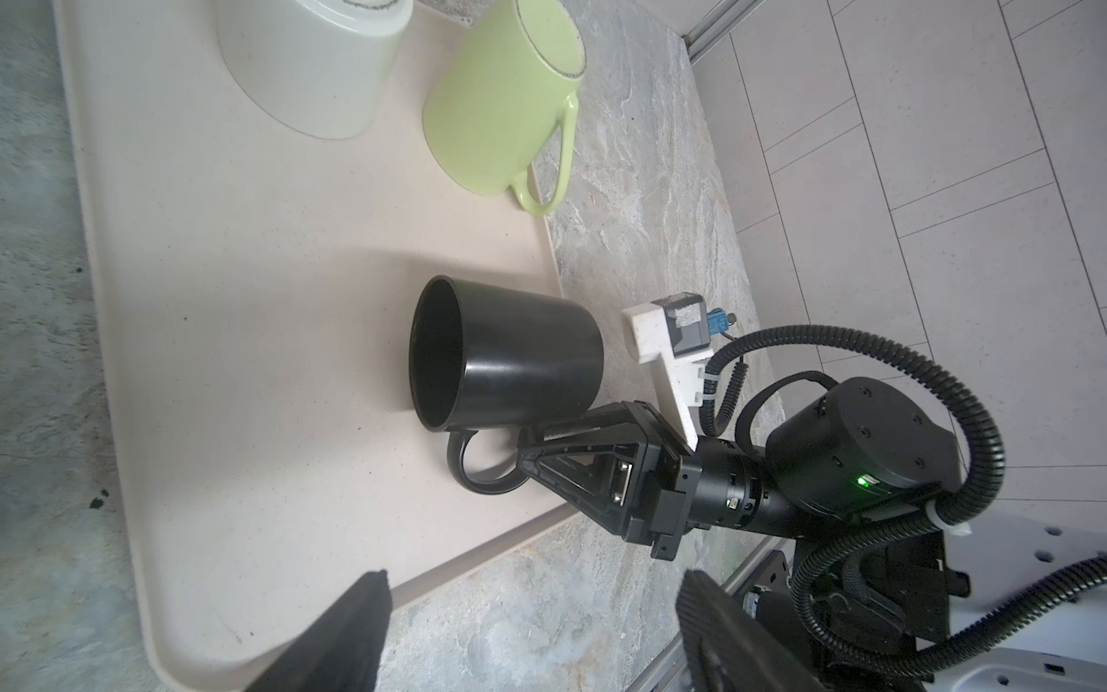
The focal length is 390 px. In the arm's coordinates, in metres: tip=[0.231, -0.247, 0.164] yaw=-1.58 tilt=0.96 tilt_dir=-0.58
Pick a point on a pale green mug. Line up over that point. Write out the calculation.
Pale green mug: at (501, 99)
Spot straight below the gripper: (357, 541)
Error right in the picture ≈ 0.036 m
Error up in the picture ≈ 0.243 m
Picture right, in the arm's axes = (cos(yaw), sin(yaw)) = (cos(-1.58), sin(-1.58)) = (-0.009, -1.000)
Picture up, in the arm's axes = (-sin(yaw), cos(yaw)) = (1.000, -0.009)
Move = error right · picture right + error up · picture up = 0.036 · (-0.009, -1.000) + 0.243 · (1.000, -0.009) = (0.243, -0.038) m
Goal = tip + move = (0.231, -0.247) + (0.243, -0.038) = (0.474, -0.285) m
Length of the move = √(0.243² + (-0.038)²) = 0.246 m
Lined up before the move (within 0.02 m)? 0.246 ≥ 0.02, so no
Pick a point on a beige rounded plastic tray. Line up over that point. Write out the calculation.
Beige rounded plastic tray: at (271, 241)
Spot straight below the gripper: (357, 541)
Error right in the picture ≈ -0.063 m
Error up in the picture ≈ 0.148 m
Picture right, in the arm's axes = (cos(yaw), sin(yaw)) = (cos(-1.58), sin(-1.58)) = (-0.009, -1.000)
Picture up, in the arm's axes = (-sin(yaw), cos(yaw)) = (1.000, -0.009)
Move = error right · picture right + error up · picture up = -0.063 · (-0.009, -1.000) + 0.148 · (1.000, -0.009) = (0.149, 0.062) m
Goal = tip + move = (0.231, -0.247) + (0.149, 0.062) = (0.380, -0.185) m
Length of the move = √(0.149² + 0.062²) = 0.161 m
Lined up before the move (within 0.02 m)? 0.161 ≥ 0.02, so no
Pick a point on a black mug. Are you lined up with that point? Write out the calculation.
Black mug: at (505, 352)
Spot straight below the gripper: (357, 541)
Error right in the picture ≈ 0.041 m
Error up in the picture ≈ 0.088 m
Picture right, in the arm's axes = (cos(yaw), sin(yaw)) = (cos(-1.58), sin(-1.58)) = (-0.009, -1.000)
Picture up, in the arm's axes = (-sin(yaw), cos(yaw)) = (1.000, -0.009)
Move = error right · picture right + error up · picture up = 0.041 · (-0.009, -1.000) + 0.088 · (1.000, -0.009) = (0.088, -0.042) m
Goal = tip + move = (0.231, -0.247) + (0.088, -0.042) = (0.319, -0.289) m
Length of the move = √(0.088² + (-0.042)²) = 0.098 m
Lined up (within 0.02 m)? 0.098 ≥ 0.02, so no
